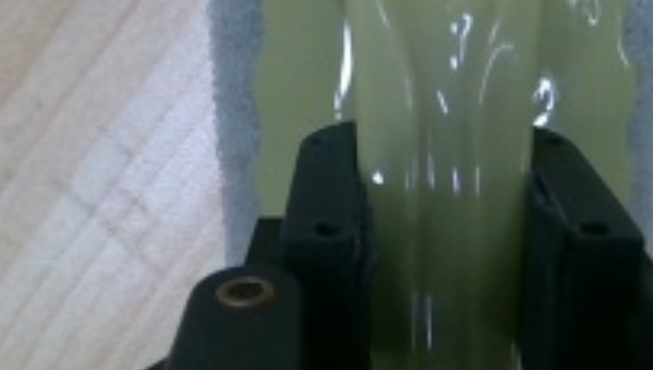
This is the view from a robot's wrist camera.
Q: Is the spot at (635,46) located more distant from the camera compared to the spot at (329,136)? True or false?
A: true
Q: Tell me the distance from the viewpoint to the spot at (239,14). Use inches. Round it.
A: approx. 6 inches
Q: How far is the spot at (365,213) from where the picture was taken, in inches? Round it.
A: approx. 3 inches
